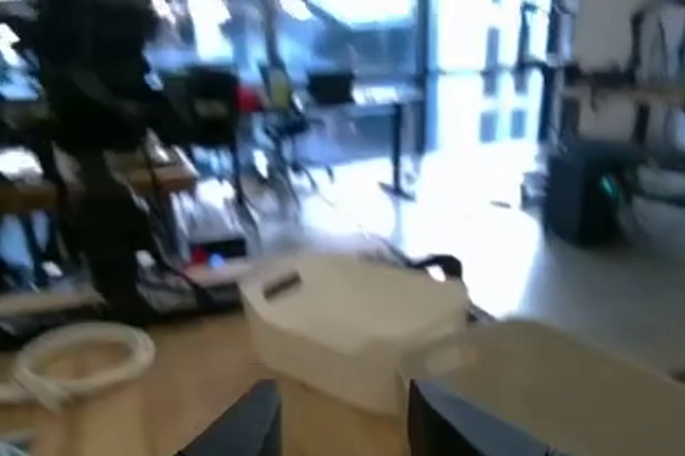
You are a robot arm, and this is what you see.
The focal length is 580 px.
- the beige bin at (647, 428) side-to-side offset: 220 millimeters right.
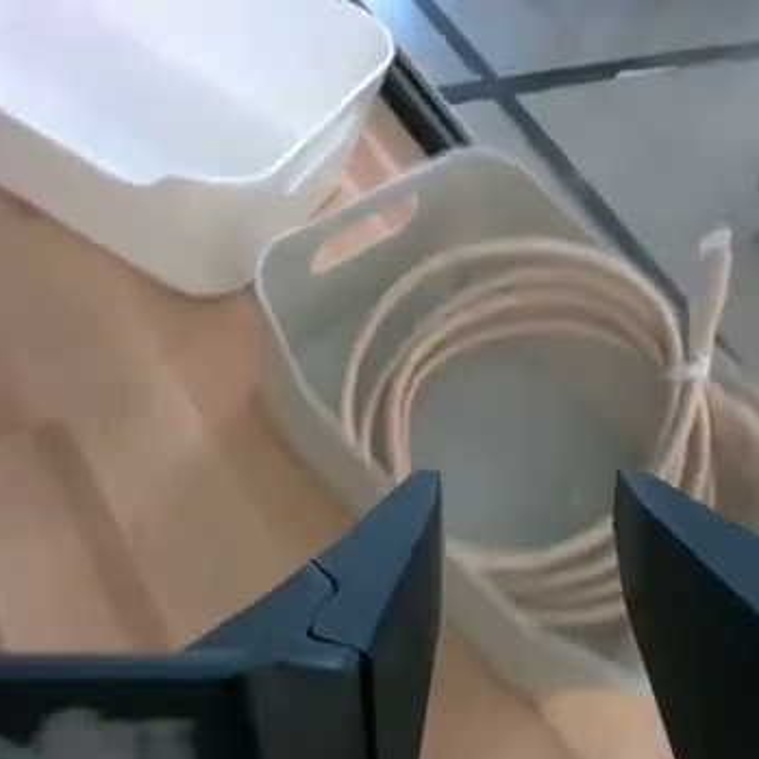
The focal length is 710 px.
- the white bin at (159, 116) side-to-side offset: 170 millimeters left.
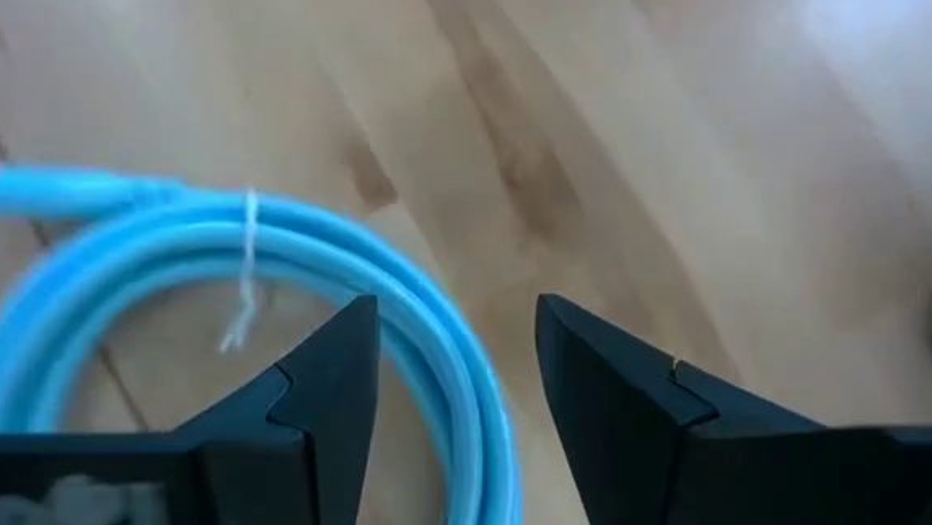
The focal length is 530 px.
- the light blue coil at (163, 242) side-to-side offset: 69 millimeters left.
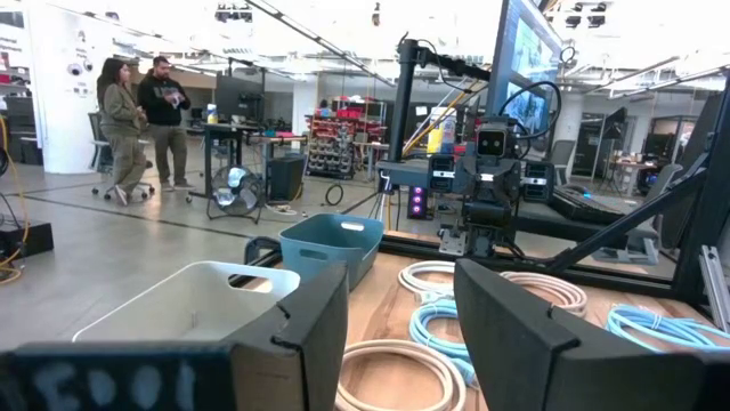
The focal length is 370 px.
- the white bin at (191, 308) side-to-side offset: 225 millimeters left.
